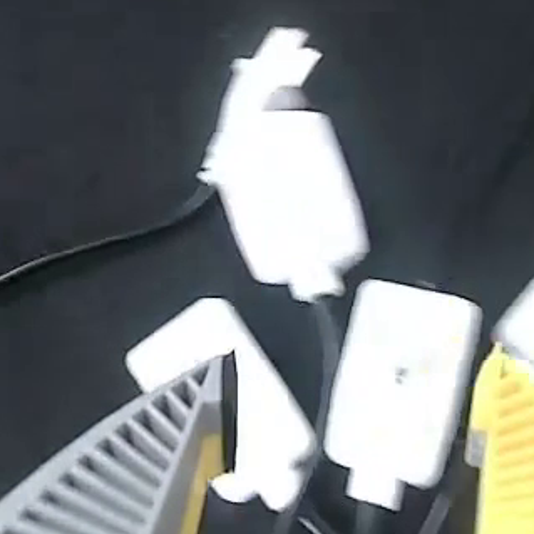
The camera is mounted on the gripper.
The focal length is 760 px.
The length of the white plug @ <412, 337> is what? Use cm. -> Roughly 5.5 cm.
